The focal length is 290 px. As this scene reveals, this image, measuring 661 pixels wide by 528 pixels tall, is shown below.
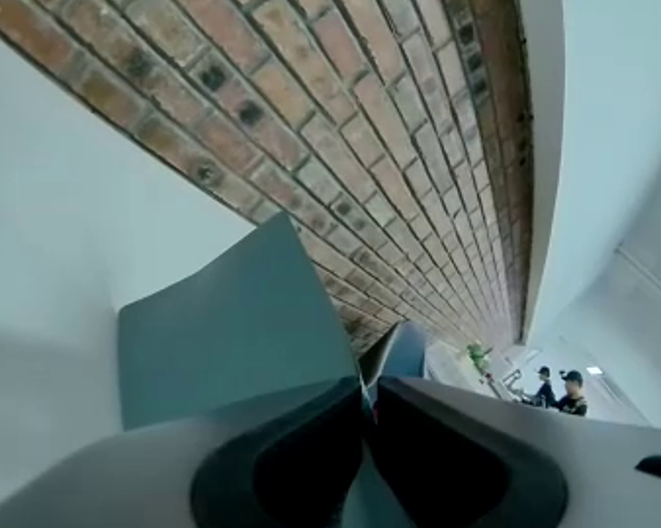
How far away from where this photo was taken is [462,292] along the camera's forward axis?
1.347 meters

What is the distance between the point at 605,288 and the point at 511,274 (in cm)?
310.9

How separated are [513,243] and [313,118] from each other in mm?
1182

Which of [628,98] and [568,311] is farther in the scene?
[568,311]

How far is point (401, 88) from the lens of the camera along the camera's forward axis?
18.96 inches

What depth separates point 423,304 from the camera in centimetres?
121.7

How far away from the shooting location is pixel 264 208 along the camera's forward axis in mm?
558

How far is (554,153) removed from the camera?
2.055 feet

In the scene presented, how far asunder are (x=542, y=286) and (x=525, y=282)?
24.5 cm

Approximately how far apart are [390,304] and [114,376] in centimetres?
97.4

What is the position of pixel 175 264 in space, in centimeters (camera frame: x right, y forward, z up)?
(-17.2, 31.4, -0.3)

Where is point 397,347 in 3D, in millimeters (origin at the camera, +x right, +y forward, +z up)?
(203, 882, -258)

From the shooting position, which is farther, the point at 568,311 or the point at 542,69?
the point at 568,311

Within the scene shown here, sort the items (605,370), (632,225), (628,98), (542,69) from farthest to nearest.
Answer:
1. (605,370)
2. (632,225)
3. (628,98)
4. (542,69)

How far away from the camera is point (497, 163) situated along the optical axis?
755 millimetres

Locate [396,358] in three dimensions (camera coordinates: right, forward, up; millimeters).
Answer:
(197, 879, -294)

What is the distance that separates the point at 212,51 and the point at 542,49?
0.599m

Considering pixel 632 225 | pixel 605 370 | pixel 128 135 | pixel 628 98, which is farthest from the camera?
pixel 605 370

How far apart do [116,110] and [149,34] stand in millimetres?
113

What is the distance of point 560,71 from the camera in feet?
1.340

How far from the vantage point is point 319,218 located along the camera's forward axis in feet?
2.080

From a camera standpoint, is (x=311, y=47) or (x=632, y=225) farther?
(x=632, y=225)

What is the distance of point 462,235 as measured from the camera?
3.137 feet
